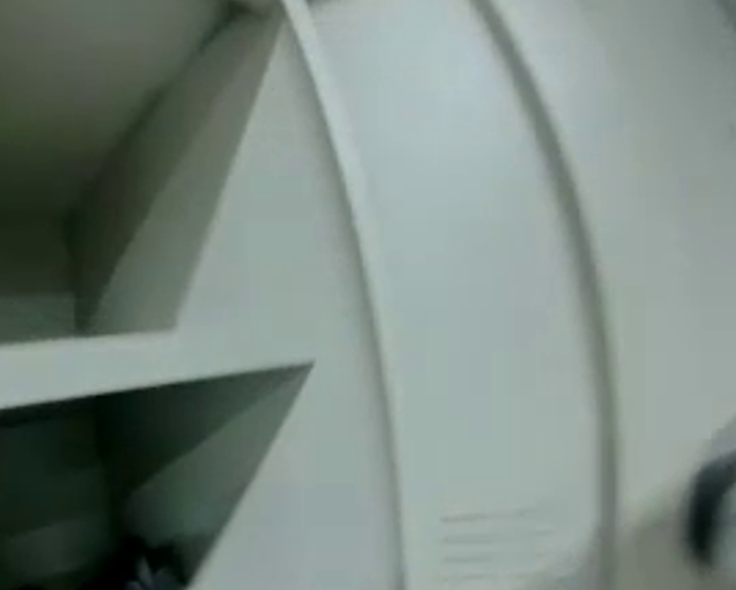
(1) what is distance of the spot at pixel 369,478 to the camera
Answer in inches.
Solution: 8.7 in
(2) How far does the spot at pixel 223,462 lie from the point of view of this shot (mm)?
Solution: 282 mm
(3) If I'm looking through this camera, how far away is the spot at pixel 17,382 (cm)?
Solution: 10.1 cm
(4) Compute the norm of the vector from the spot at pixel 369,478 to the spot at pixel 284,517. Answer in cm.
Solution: 7.8 cm
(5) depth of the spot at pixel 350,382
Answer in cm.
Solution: 23.1 cm
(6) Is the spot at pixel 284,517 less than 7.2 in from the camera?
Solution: no
